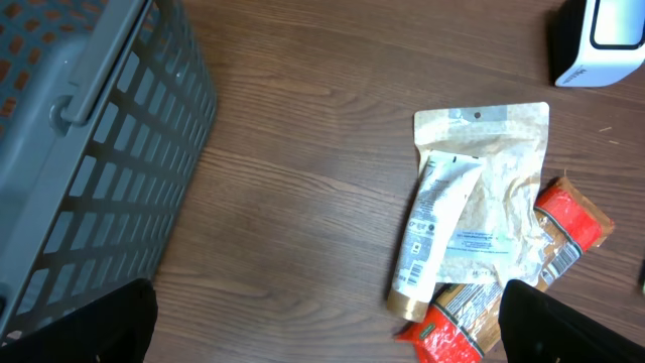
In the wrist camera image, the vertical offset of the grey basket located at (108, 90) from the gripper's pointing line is 4 centimetres up.
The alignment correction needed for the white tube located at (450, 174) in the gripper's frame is 16 centimetres right and 10 centimetres down.
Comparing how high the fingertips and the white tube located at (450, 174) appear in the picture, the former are lower.
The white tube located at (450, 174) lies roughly 35 centimetres from the fingertips.
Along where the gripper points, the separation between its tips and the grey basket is 12 centimetres.
